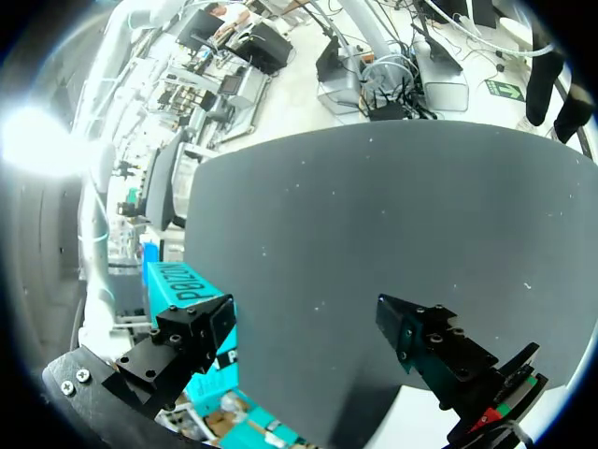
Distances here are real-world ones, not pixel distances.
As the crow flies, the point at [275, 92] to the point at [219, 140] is 3 feet.
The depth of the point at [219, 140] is 7 feet.
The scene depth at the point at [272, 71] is 5 feet.
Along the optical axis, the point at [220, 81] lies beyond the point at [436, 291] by 4 feet.
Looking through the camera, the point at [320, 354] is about 1 foot away.
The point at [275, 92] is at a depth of 5 feet.
